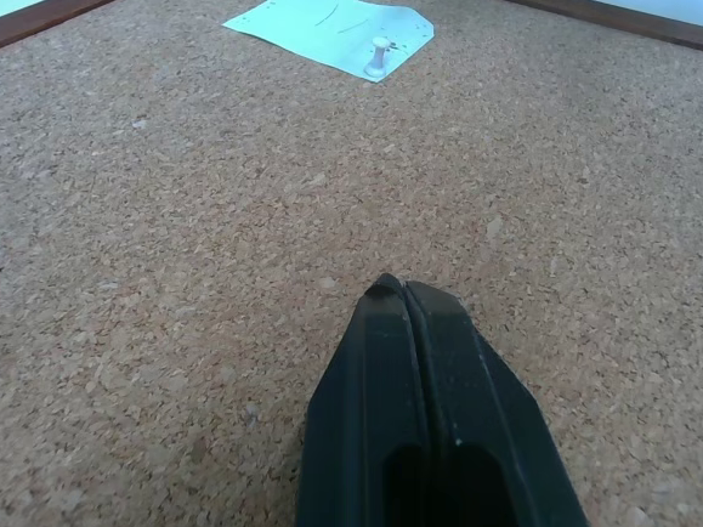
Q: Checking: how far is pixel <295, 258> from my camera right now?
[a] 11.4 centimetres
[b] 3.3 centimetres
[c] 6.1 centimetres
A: [a] 11.4 centimetres
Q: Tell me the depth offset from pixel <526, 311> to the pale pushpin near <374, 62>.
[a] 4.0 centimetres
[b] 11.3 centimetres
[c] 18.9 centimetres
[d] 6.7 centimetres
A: [d] 6.7 centimetres
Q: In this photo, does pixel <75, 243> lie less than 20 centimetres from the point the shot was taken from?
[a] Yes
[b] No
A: [a] Yes
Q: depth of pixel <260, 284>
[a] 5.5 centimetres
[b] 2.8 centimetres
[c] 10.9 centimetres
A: [c] 10.9 centimetres
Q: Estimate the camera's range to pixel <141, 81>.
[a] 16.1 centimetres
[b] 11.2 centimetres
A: [a] 16.1 centimetres
